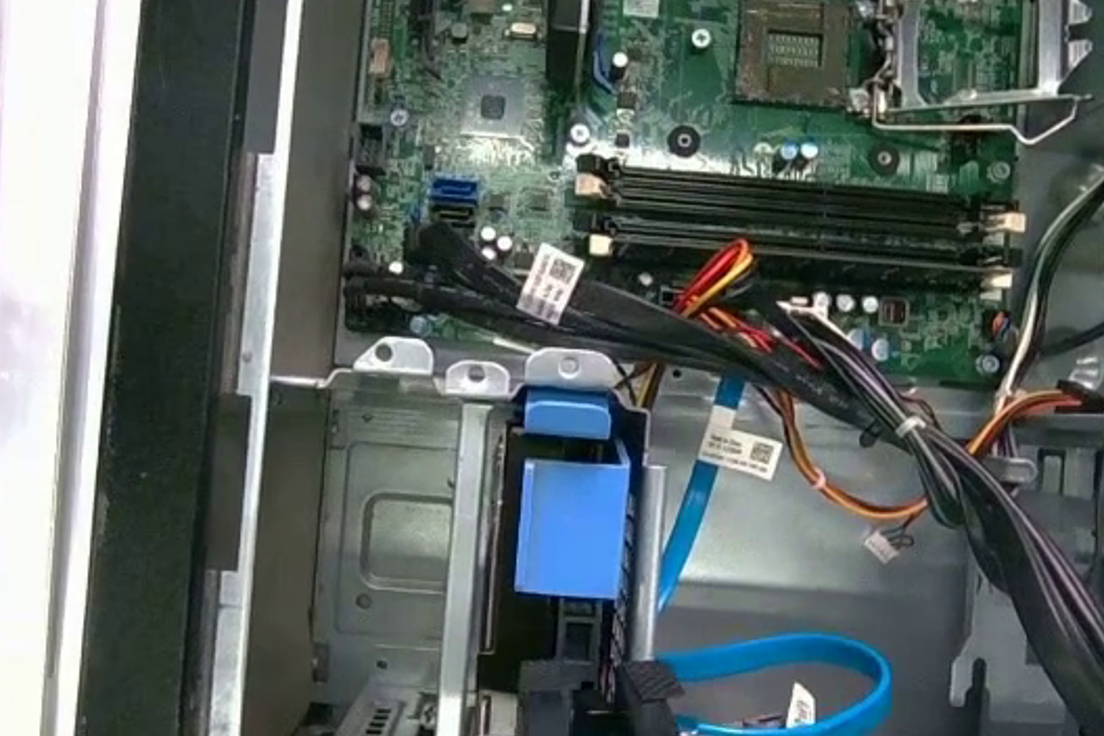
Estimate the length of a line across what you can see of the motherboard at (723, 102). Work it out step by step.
Actual size ≈ 23.4 cm
Endpoints: (364, 69), (1014, 130)
Size in pixels = √((1014 − 364)² + (130 − 69)²) = 653 px
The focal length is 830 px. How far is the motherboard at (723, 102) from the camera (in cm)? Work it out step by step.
Distance = focal length × actual size ÷ size in pixels = 830 × 23.4 ÷ 653 = 29.7 cm
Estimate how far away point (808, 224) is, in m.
0.301
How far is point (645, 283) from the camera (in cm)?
29.6
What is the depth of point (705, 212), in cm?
29.9
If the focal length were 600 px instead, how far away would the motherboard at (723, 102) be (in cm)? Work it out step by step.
Distance = focal length × actual size ÷ size in pixels = 600 × 23.4 ÷ 653 = 21.5 cm
